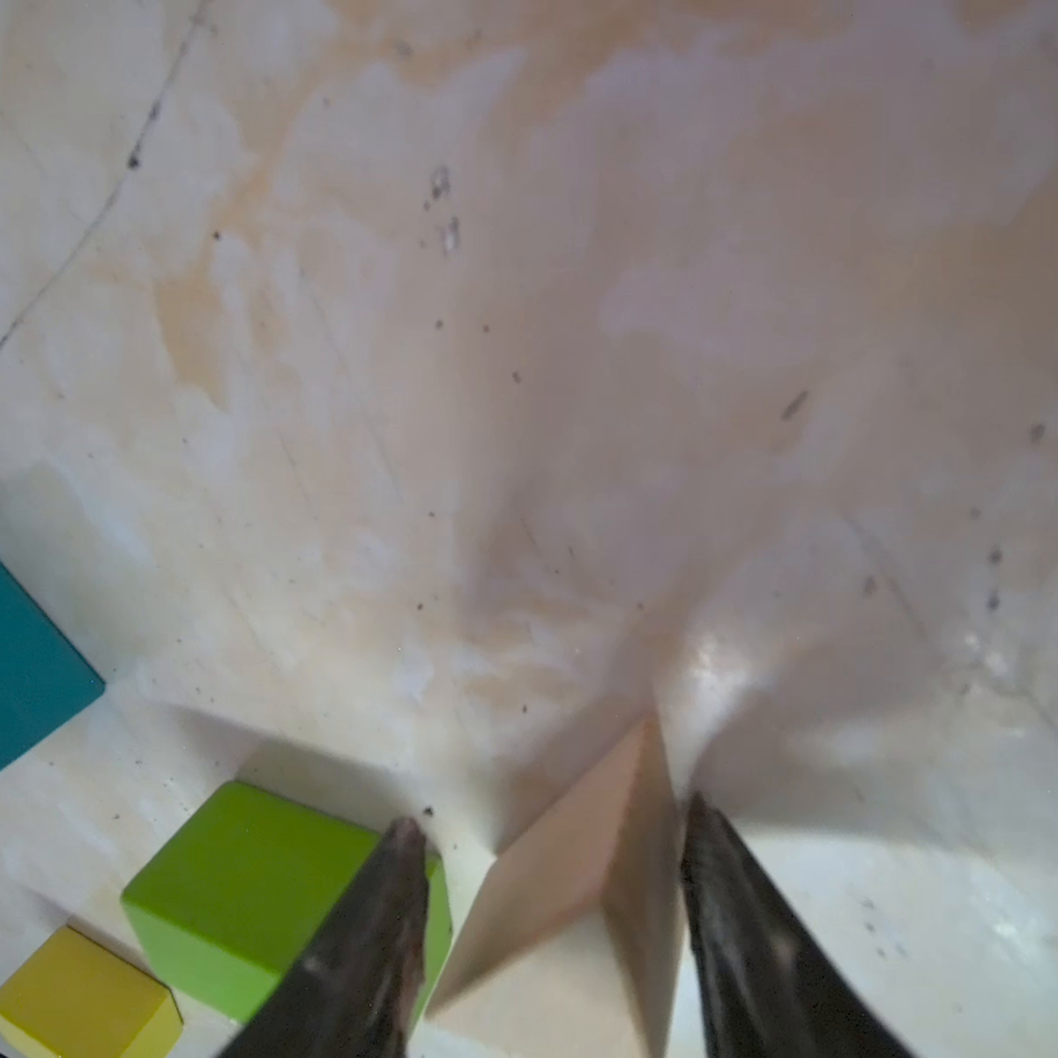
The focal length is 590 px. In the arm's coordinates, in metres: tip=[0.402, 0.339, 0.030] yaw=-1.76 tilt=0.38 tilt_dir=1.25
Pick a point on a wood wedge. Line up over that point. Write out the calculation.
Wood wedge: at (580, 902)
Where the gripper would land: (560, 850)
Offset right in the picture ≈ 0.007 m
Offset up in the picture ≈ 0.011 m, ignoring height (the point only appears below the landing spot because of the viewpoint)
Picture right, in the arm's axes = (cos(yaw), sin(yaw)) = (cos(-1.76), sin(-1.76)) = (-0.188, -0.982)
Picture up, in the arm's axes = (-sin(yaw), cos(yaw)) = (0.982, -0.188)
Move = offset right · picture right + offset up · picture up = 0.007 · (-0.188, -0.982) + 0.011 · (0.982, -0.188) = (0.009, -0.009) m
New position = tip + move = (0.402, 0.339) + (0.009, -0.009) = (0.411, 0.330) m
Length of the move = √(0.009² + (-0.009)²) = 0.013 m
Lined up before moving (within 0.02 m)? 0.013 < 0.02, so yes
